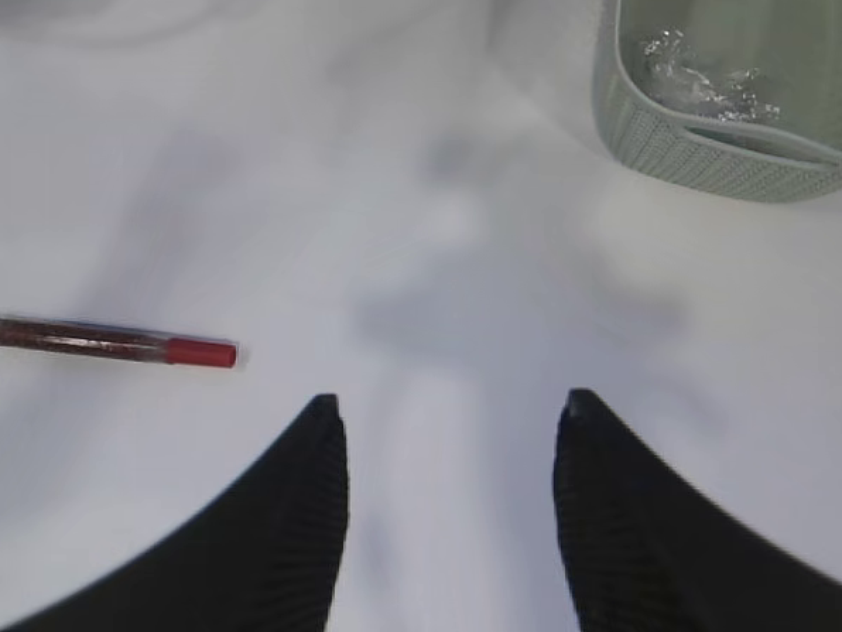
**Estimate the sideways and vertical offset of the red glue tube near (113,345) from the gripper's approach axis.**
left 16.6 centimetres, down 11.1 centimetres

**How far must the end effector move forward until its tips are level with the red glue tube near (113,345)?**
21.3 centimetres

